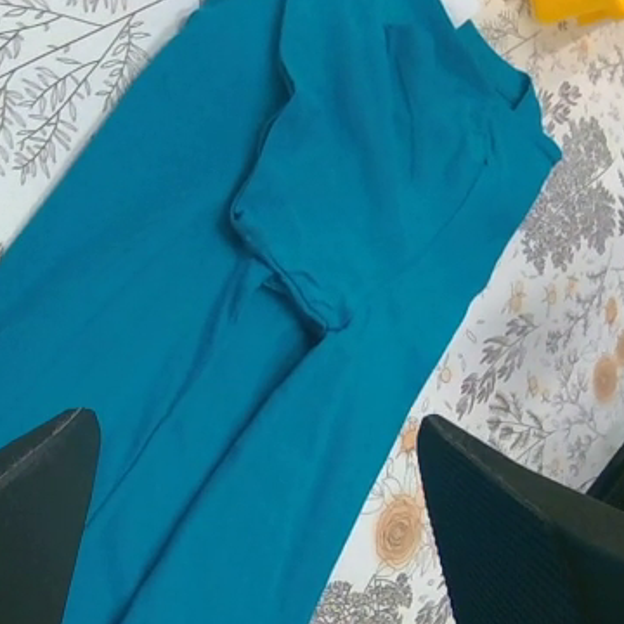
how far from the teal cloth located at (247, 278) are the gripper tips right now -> It's 6.5 inches.
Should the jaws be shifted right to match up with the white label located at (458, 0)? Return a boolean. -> True
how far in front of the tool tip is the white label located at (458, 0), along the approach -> Approx. 13.0 inches.
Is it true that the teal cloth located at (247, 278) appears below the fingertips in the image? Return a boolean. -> False.
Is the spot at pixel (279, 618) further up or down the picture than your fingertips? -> The spot at pixel (279, 618) is further down in the picture.
